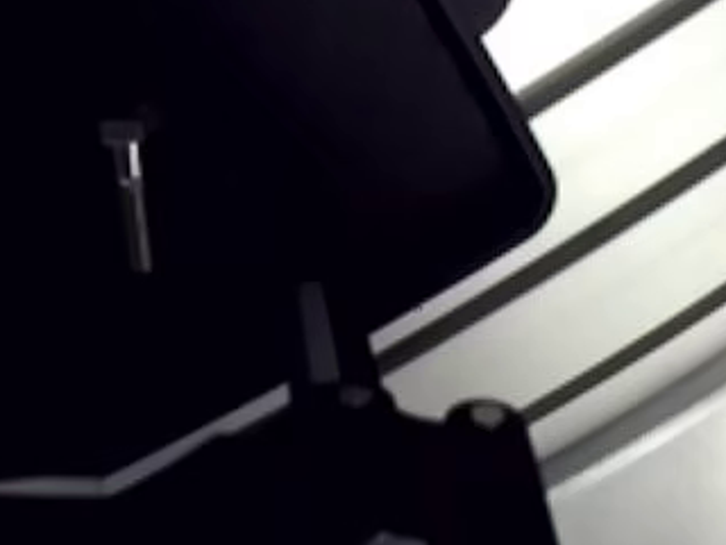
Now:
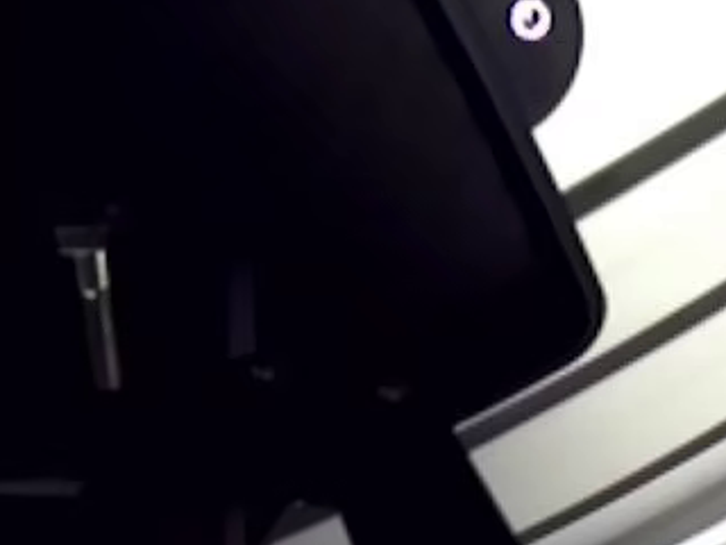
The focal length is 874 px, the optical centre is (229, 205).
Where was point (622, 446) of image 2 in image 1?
[592, 330]
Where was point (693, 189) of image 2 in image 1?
[629, 91]
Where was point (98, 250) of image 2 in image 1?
[132, 143]
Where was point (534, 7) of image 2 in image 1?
out of view
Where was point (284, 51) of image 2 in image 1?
out of view
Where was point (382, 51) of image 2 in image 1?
out of view
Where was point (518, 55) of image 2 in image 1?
out of view
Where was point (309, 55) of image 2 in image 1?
out of view
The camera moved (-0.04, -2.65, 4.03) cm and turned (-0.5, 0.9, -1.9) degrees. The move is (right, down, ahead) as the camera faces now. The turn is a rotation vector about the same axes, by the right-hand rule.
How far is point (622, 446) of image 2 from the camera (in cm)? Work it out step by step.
Match in image 1: (592, 330)
Lens distortion: too large to triangulate
Depth ≈ 22.3 cm
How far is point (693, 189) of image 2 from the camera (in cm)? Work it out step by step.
Match in image 1: (629, 91)
Lens distortion: too large to triangulate
Depth ≈ 18.8 cm
